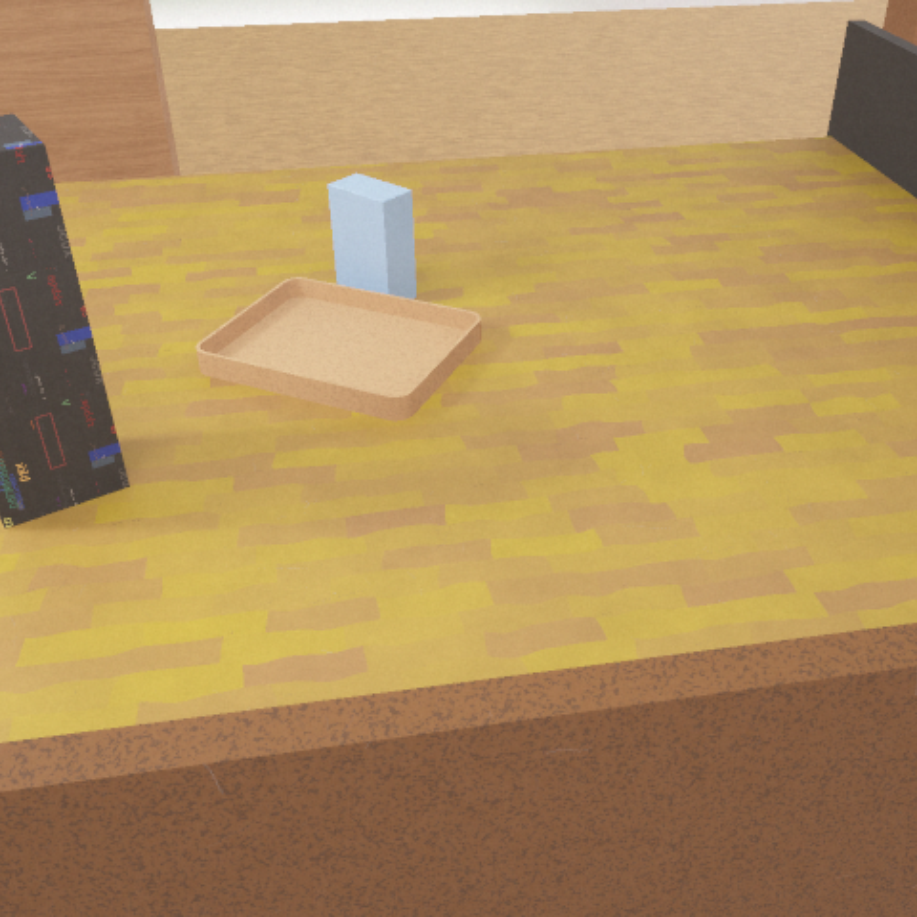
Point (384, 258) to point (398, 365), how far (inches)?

4.5

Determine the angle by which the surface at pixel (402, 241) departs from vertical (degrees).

0

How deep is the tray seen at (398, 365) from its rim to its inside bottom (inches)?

0.7

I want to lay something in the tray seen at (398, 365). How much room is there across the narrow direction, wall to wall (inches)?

5.7

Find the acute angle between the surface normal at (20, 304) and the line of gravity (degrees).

90

